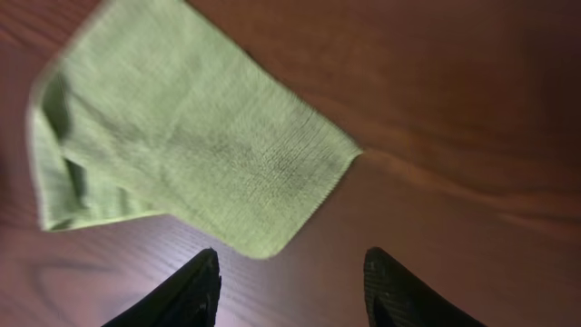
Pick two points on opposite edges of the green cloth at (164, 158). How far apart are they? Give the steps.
Physical size ≈ 21.3 cm
Opposite edges: (112, 221), (248, 58)
Size in pixels = √((248 - 112)² + (221 - 58)²) = 212 px
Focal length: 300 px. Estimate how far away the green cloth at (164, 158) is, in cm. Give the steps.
Depth = focal length · physical size / size in pixels = 300 · 21.3 / 212 = 30.1 cm
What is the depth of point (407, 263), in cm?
26.0
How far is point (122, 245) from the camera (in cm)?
29.6
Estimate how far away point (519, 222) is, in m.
0.250
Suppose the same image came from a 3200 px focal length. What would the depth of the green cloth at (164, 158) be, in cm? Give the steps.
Depth = focal length · physical size / size in pixels = 3200 · 21.3 / 212 = 321.5 cm
